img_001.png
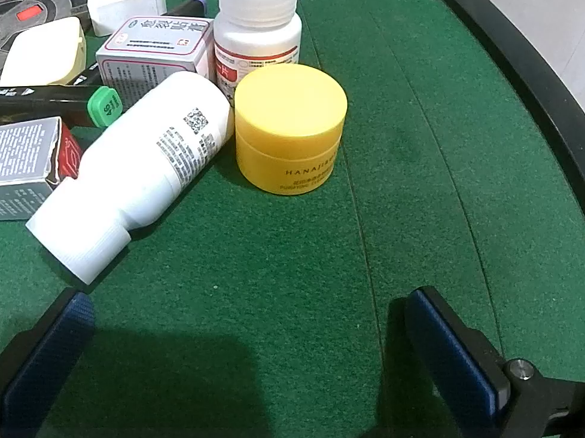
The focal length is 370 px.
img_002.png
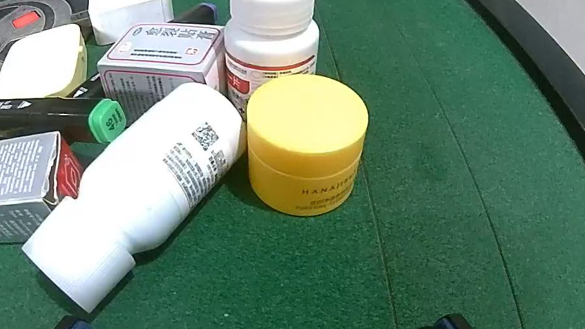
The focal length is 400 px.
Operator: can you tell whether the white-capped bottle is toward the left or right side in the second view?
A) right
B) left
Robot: B) left
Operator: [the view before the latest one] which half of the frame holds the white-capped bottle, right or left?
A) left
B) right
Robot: A) left
